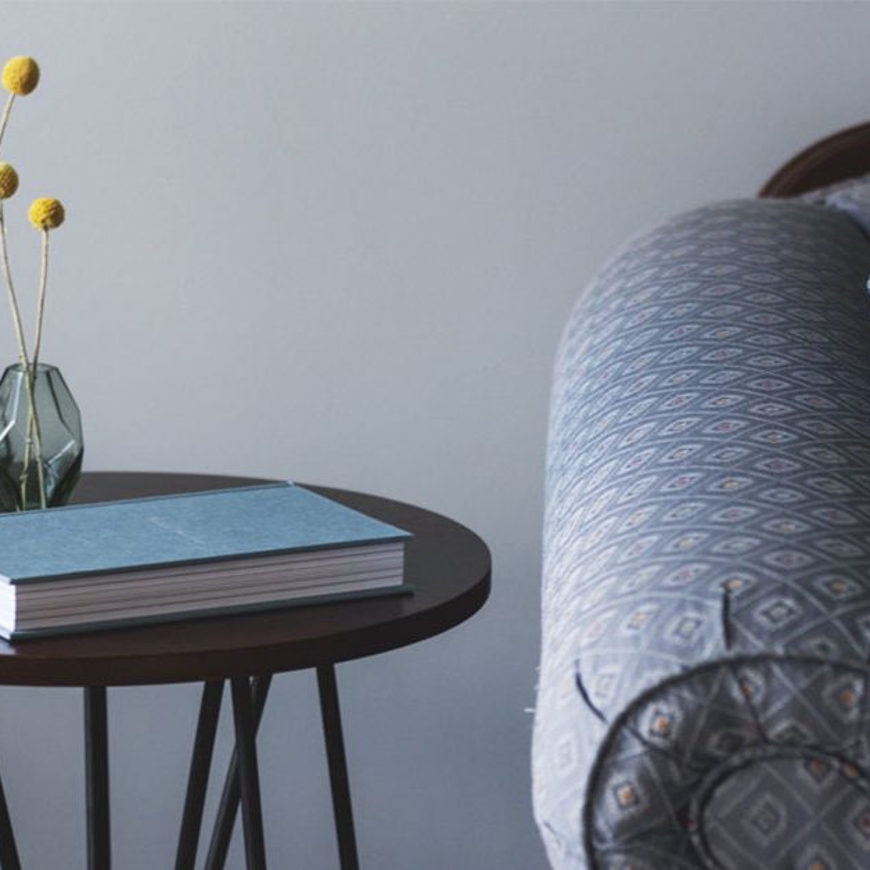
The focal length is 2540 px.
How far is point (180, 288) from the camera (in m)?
1.932
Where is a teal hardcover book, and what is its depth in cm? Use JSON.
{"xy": [151, 560], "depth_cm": 136.1}
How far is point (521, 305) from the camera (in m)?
1.954
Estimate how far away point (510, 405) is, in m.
1.970
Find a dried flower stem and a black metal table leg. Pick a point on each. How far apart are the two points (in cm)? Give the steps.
Dried flower stem: pixel (28, 373), depth ≈ 156.3 cm
Black metal table leg: pixel (198, 775), depth ≈ 164.6 cm
Difference in the image plane ≈ 27.5 cm
Depth difference = 164.6 - 156.3 = 8.3 cm
Distance = √(difference in the image plane² + depth difference²) = √(27.5² + 8.3²) = 28.7 cm
